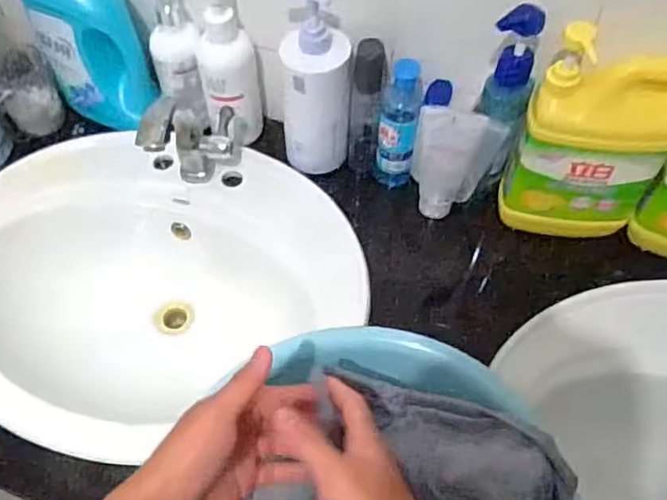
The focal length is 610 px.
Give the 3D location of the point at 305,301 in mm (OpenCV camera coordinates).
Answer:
(-38, 67, 751)

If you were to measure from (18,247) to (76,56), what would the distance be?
25.5 centimetres

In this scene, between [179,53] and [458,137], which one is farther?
[179,53]

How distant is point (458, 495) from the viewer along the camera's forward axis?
1.461 ft

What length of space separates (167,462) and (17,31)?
2.683 ft

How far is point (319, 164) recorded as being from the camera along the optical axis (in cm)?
80.0

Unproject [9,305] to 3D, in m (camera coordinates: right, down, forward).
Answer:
(-0.405, 0.070, 0.726)

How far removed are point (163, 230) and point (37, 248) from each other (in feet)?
0.55

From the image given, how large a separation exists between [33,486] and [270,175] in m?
0.48

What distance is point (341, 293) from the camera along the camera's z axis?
28.43 inches

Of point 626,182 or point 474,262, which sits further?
point 474,262

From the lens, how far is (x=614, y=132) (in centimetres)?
65.3

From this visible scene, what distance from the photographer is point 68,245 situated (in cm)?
78.9

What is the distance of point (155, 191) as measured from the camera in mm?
824

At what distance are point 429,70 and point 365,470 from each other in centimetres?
53.7

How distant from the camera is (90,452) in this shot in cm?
68.0

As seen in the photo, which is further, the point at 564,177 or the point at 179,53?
the point at 179,53

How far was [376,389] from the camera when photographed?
20.24 inches

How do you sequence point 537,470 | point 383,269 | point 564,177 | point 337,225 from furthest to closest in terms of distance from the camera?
point 383,269 → point 337,225 → point 564,177 → point 537,470

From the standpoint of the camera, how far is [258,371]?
14.80 inches

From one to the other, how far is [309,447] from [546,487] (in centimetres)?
18.6

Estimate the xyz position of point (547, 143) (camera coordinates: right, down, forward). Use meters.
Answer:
(0.216, -0.104, 0.670)

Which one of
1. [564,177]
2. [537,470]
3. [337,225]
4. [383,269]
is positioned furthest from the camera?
[383,269]
